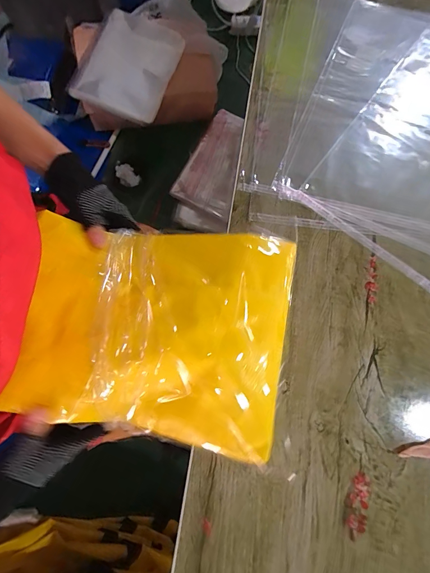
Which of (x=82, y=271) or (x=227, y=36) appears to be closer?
(x=82, y=271)

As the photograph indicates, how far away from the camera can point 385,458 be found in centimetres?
40.3

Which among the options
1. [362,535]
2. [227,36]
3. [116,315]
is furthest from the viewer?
[227,36]

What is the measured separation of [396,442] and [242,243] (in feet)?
1.082

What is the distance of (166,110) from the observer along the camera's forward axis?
3.228ft

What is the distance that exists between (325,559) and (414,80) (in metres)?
0.745

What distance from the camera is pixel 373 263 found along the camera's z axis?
1.528 feet

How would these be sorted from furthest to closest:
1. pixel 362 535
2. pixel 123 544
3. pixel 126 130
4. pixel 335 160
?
pixel 126 130
pixel 123 544
pixel 335 160
pixel 362 535

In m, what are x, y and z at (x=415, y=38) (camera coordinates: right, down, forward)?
(0.362, -0.448, 0.575)

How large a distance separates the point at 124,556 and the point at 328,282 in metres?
0.652

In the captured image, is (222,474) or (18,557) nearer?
(222,474)

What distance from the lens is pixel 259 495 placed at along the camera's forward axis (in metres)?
0.386

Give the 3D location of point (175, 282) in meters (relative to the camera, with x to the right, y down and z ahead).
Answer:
(-0.042, -0.004, 0.339)

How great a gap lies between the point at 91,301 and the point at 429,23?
76.6cm

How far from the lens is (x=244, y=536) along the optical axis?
14.75 inches

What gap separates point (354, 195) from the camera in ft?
1.618

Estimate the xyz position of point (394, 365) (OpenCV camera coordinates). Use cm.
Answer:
(24.8, 10.9, 43.1)

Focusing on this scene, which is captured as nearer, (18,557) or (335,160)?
(335,160)

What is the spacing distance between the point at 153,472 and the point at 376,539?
555mm

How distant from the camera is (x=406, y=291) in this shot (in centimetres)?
45.7

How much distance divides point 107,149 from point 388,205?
885 mm

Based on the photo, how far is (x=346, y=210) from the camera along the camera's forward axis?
1.589ft

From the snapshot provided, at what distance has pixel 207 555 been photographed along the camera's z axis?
0.370 metres
